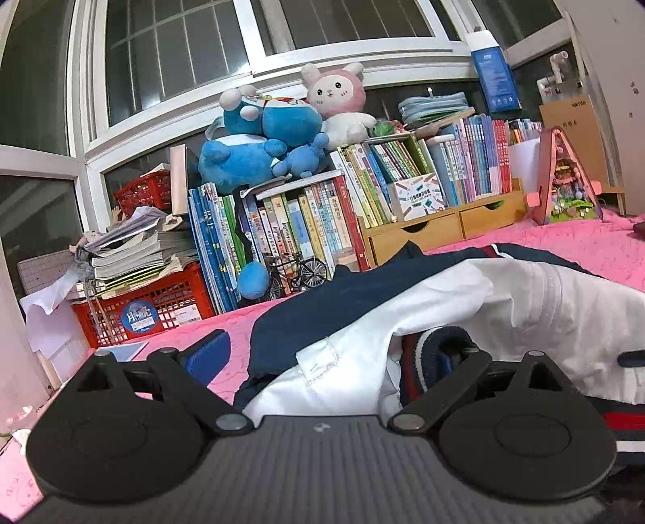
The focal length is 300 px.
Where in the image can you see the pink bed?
[585,242]

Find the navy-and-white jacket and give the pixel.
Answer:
(402, 315)

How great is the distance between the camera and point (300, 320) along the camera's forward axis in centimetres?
41.8

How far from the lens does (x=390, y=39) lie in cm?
73.1

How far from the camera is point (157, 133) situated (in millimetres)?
731

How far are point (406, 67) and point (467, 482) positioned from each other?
1.013m

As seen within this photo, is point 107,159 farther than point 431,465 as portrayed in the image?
Yes

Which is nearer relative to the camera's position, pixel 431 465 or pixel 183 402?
pixel 431 465

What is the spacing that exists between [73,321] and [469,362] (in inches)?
31.08

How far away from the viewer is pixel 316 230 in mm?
686

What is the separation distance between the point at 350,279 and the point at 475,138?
0.553 meters

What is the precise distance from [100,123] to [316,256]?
0.835 meters

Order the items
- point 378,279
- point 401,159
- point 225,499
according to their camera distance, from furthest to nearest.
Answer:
1. point 401,159
2. point 378,279
3. point 225,499

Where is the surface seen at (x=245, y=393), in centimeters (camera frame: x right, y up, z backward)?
(-7.9, -13.8, -28.5)

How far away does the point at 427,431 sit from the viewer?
56mm

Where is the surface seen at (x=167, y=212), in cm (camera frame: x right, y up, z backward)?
(-34.0, 10.7, -59.8)

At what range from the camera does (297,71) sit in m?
0.728

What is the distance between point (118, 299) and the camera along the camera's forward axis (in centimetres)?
56.2

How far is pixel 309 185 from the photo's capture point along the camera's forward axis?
2.159 ft
